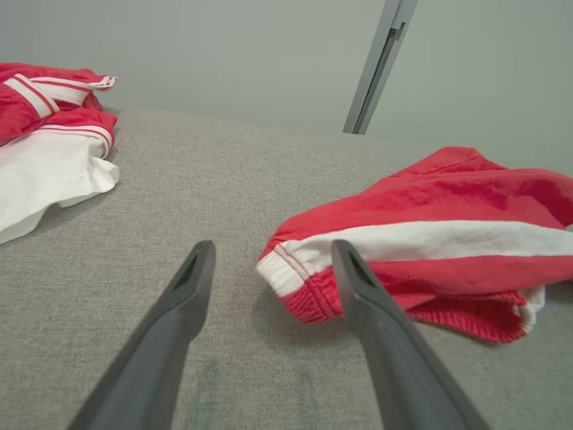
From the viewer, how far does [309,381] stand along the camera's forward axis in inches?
5.96

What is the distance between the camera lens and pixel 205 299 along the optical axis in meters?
0.09

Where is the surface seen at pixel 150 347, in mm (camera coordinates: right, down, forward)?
(-31, 30, 63)

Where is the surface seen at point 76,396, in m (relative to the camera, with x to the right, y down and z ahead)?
(-0.097, 0.084, 0.125)

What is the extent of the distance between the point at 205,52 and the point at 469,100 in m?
0.65

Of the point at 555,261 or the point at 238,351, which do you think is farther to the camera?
the point at 555,261

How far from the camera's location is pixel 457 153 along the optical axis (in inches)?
11.29

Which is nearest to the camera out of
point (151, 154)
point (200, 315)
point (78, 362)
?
point (200, 315)

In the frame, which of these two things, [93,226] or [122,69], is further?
[122,69]

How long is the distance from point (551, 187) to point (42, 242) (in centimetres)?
38.1

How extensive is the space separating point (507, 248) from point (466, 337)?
0.06 meters

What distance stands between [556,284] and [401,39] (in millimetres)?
603

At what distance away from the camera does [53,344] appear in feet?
0.45

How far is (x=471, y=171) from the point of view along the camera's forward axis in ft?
0.89

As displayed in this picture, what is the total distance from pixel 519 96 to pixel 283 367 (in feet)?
3.07

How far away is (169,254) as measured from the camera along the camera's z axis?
0.19m

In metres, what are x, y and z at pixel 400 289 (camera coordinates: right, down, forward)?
(0.065, 0.043, 0.166)

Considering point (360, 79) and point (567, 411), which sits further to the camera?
point (360, 79)

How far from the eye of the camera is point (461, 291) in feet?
0.57

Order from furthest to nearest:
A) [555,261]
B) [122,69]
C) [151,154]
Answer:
[122,69] → [151,154] → [555,261]

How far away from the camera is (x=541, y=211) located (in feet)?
0.77

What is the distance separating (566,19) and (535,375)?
861 millimetres

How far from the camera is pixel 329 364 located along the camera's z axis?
159mm
